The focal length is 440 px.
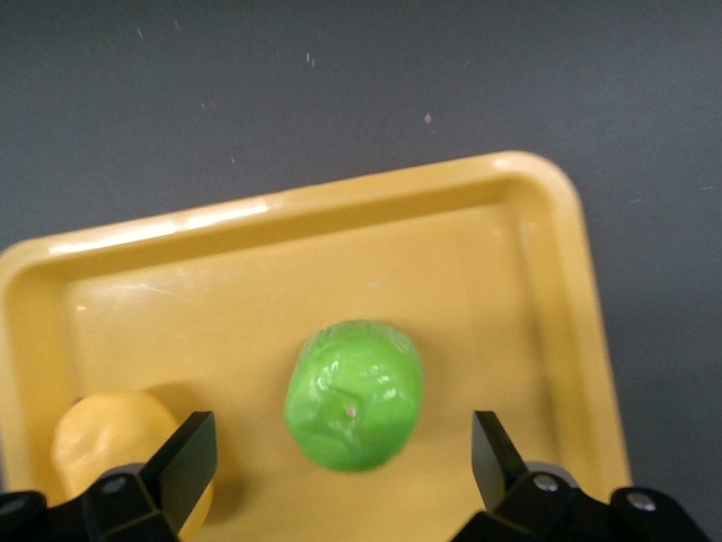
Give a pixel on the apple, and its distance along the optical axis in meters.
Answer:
(354, 394), 0.189 meters

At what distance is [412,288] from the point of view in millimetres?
258

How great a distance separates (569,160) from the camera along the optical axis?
0.259m

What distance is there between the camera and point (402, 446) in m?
0.195

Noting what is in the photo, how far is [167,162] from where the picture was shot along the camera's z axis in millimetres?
263

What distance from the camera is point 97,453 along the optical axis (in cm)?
20.4

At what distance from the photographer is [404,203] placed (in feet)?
0.786

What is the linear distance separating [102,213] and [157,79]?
88mm

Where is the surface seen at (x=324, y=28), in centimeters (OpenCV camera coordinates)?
(-2.4, -14.7, 26.2)

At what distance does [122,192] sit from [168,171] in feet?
0.102

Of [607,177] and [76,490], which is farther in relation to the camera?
[607,177]

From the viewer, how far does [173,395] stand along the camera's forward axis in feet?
0.850

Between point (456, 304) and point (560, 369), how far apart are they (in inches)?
2.69

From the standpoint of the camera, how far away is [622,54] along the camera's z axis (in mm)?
259

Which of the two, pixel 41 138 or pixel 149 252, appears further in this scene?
pixel 41 138

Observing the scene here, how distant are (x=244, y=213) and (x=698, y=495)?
309mm

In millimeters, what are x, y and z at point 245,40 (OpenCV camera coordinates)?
(-72, -141, 263)

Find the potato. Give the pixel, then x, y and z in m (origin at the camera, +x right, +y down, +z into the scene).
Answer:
(112,434), at (-0.121, 0.077, 0.207)

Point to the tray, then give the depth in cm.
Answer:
(339, 260), 25.9 cm

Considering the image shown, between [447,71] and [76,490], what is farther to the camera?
[447,71]
